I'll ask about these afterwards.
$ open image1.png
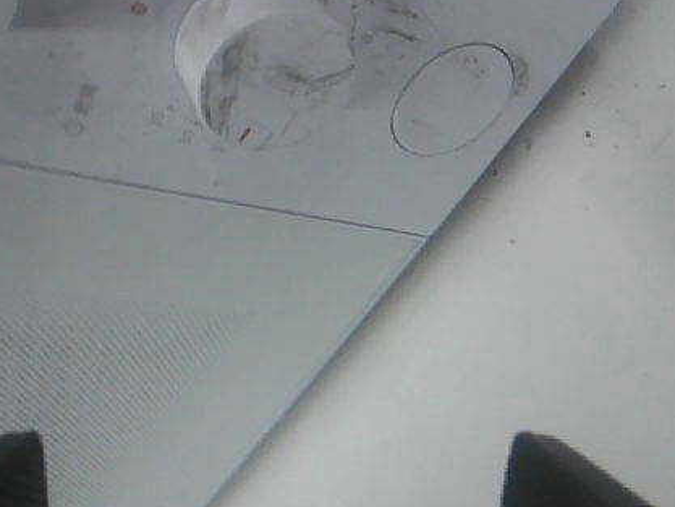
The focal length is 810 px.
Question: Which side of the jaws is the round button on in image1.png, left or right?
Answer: right

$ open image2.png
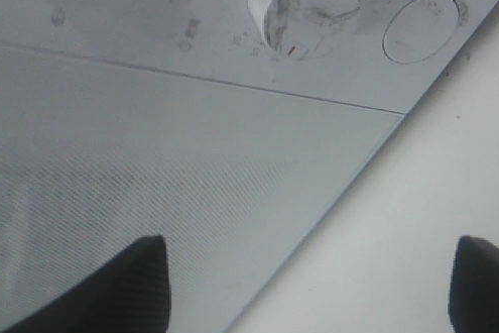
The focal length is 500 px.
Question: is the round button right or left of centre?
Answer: right

